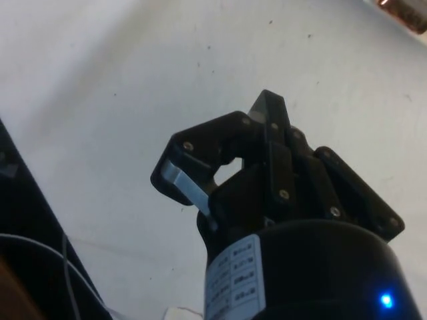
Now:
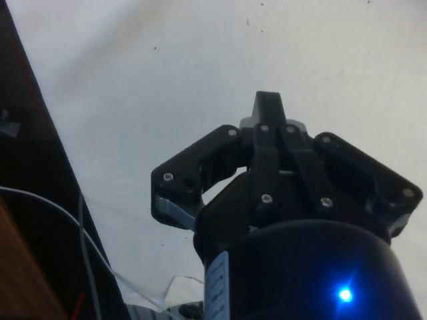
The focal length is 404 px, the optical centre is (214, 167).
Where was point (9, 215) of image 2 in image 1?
[1, 259]
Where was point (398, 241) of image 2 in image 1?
hidden
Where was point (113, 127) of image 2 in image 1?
[86, 169]
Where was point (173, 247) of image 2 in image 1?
[161, 279]
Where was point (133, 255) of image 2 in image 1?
[123, 291]
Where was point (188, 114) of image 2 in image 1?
[156, 151]
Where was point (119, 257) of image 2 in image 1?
[110, 294]
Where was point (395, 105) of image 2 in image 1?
[352, 128]
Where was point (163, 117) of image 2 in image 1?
[132, 156]
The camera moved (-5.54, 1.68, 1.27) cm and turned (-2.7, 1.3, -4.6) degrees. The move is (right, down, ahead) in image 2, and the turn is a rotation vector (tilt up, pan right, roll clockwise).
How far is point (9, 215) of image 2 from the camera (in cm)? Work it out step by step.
In image 1: (1, 259)
Lens distortion: small
Corrected for the turn = (1, 259) rotated by (2.7, -1.3, 4.6) degrees = (-15, 222)
Parallax in x = -15 - 9 = -24 px
Pixels from centre = -15 - 214 = -229 px
Depth = (focal length * move right - pixels from centre * move ahead) / parallax = (404 * (-5.54) - (-229) * 1.27) / (-24) = (-2238.16 - (-290.83)) / (-24) = -1947.33 / (-24) = 81.1 cm
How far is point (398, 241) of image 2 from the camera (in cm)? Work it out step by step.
In image 1: hidden, so can't triangulate
Depth by eye: about 67.6 cm
